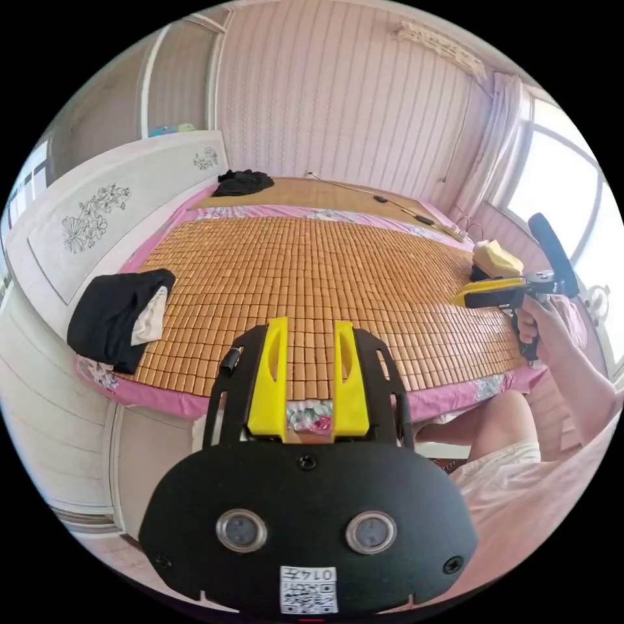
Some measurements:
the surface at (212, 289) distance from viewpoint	45.2 cm
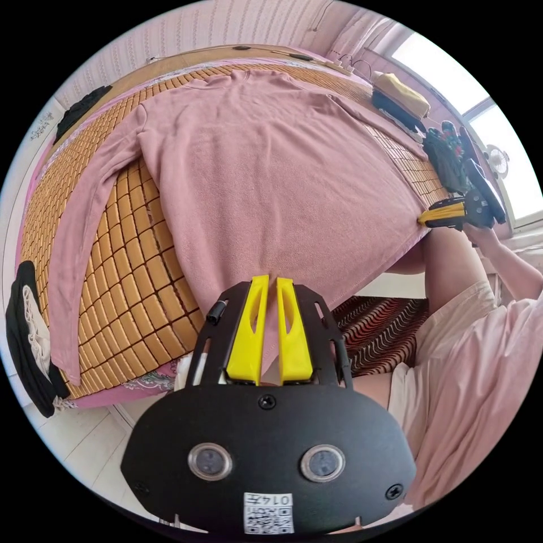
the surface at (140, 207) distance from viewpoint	14.7 cm
